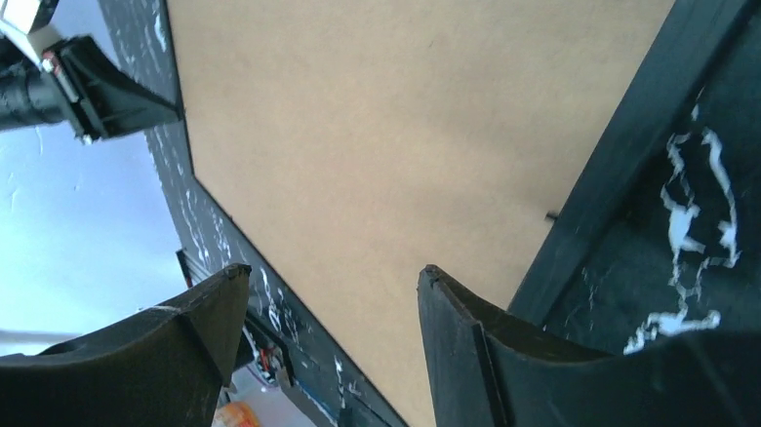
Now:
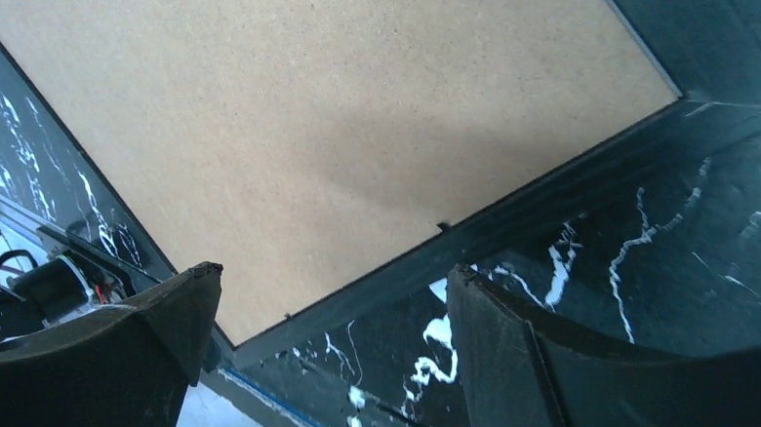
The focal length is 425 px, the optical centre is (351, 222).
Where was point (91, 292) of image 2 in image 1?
[257, 354]
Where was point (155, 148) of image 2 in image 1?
[321, 272]
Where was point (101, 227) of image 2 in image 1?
[271, 308]
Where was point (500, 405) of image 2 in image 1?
on the gripper
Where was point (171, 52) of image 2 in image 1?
[340, 218]
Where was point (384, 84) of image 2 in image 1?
[496, 278]
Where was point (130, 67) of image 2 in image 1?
[309, 218]
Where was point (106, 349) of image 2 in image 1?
on the gripper
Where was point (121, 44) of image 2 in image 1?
[305, 203]
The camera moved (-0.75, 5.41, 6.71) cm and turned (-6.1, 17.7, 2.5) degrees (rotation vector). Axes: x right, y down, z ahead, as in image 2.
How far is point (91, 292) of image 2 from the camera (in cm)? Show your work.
Same point in image 1: (257, 354)
Lens distortion: small
Corrected for the turn = (257, 354) rotated by (6.1, -17.7, -2.5) degrees = (115, 326)
Parallax in y = 326 − 292 = 34 px
Pixels from centre = 326 − 222 = 104 px
Depth = (focal length × move down − pixels from centre × move ahead) ÷ parallax = (425 × 5.41 − 104 × 6.71) ÷ 34 = (2299.25 − 697.84) ÷ 34 = 1601.41 ÷ 34 = 47.1 cm
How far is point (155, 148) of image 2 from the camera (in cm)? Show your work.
Same point in image 1: (321, 272)
Lens distortion: small
Corrected for the turn = (321, 272) rotated by (6.1, -17.7, -2.5) degrees = (184, 232)
Parallax in y = 232 − 148 = 84 px
Pixels from centre = 232 − 222 = 10 px
Depth = (focal length × move down − pixels from centre × move ahead) ÷ parallax = (425 × 5.41 − 10 × 6.71) ÷ 84 = (2299.25 − 67.1) ÷ 84 = 2232.15 ÷ 84 = 26.6 cm
